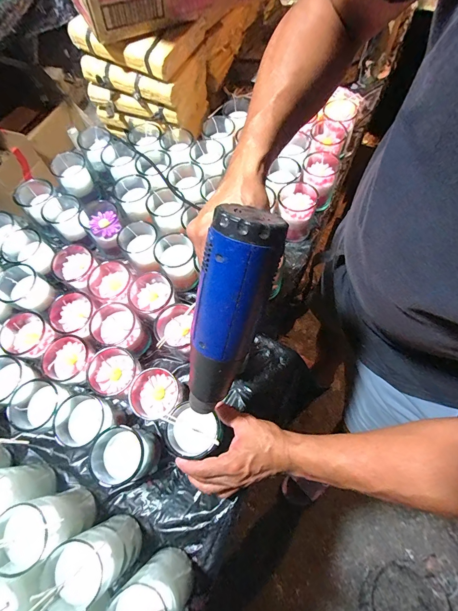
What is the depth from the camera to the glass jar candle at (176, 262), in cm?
56.4
